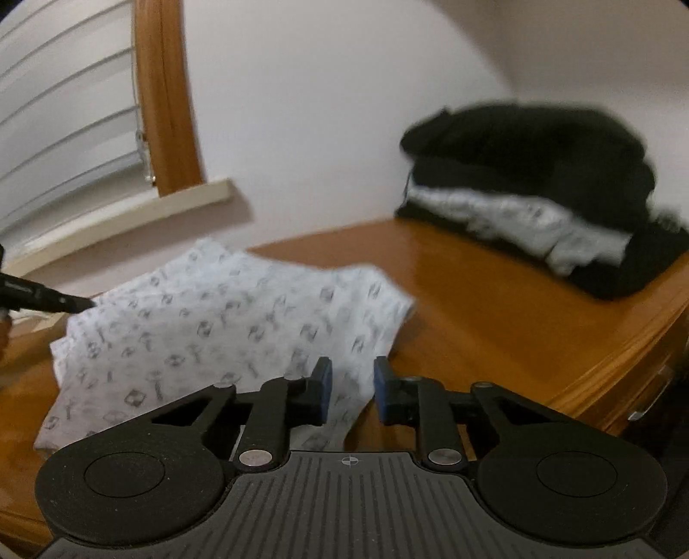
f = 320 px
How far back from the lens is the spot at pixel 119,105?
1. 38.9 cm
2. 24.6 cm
1. 38.9 cm
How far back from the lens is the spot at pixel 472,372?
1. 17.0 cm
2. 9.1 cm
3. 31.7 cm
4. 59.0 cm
1. 17.0 cm
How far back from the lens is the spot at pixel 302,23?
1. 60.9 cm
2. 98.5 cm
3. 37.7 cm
3. 37.7 cm
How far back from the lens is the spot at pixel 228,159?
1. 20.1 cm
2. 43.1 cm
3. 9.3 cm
2. 43.1 cm
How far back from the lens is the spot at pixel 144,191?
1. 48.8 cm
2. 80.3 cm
1. 48.8 cm
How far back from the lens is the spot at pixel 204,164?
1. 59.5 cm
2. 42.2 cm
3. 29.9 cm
2. 42.2 cm
